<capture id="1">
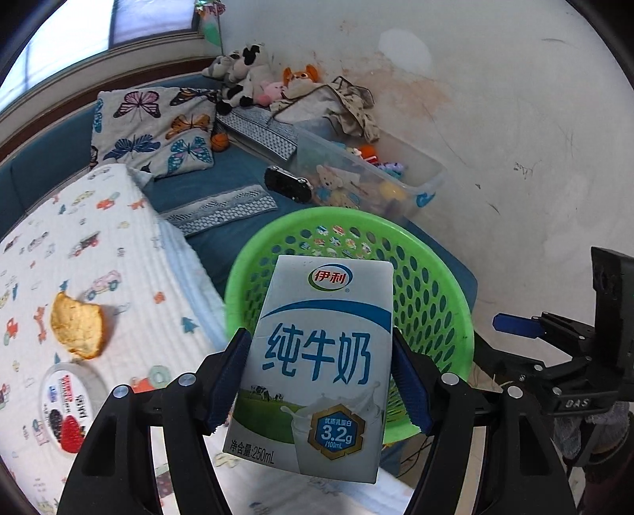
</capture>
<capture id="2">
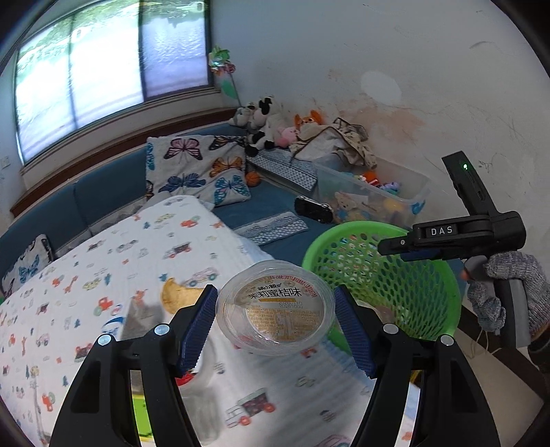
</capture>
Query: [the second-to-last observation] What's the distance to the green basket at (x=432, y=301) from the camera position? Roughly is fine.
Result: ~30 centimetres
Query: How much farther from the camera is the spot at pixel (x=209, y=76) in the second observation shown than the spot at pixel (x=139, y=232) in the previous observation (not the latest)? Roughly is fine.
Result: 134 centimetres
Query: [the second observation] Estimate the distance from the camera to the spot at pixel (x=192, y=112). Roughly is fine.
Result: ~160 centimetres
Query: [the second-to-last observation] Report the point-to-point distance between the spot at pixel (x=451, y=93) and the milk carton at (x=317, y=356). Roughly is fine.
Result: ~83 centimetres
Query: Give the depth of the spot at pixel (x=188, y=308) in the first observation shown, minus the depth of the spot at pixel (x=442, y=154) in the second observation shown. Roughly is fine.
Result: -40 centimetres
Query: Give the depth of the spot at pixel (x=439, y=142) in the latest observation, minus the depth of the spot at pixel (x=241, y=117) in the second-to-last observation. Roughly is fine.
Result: -33 centimetres
